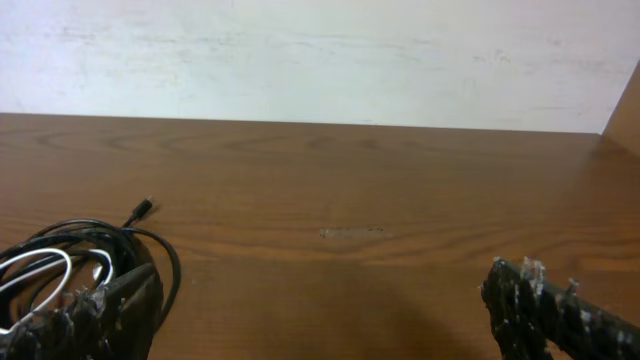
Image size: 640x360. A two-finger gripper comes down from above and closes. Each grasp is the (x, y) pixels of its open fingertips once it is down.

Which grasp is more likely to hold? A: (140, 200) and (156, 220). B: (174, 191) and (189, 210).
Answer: A

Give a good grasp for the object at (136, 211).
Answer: [[129, 211], [149, 218]]

